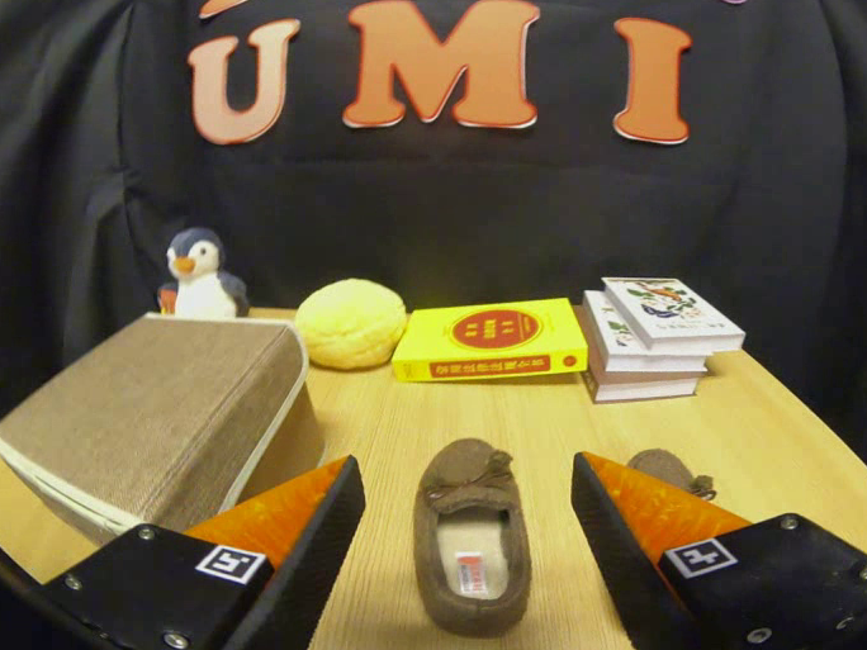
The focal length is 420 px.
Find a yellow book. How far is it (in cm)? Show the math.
Pixel: (489, 337)
Endpoints: (397, 347), (582, 333)
Span in pixels = √((582 - 397)² + (347 - 333)²) = 186 px
Actual span ≈ 25.9 cm
Depth = focal length · actual span / span in pixels = 420 · 25.9 / 186 = 58.5 cm
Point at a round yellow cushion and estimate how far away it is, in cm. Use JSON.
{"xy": [350, 322], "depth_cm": 54.1}
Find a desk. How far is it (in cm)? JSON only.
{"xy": [406, 428], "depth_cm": 45.9}
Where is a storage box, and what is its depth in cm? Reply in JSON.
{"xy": [160, 417], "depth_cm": 20.9}
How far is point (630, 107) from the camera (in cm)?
68.6
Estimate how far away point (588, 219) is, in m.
0.770
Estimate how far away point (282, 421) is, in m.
0.302
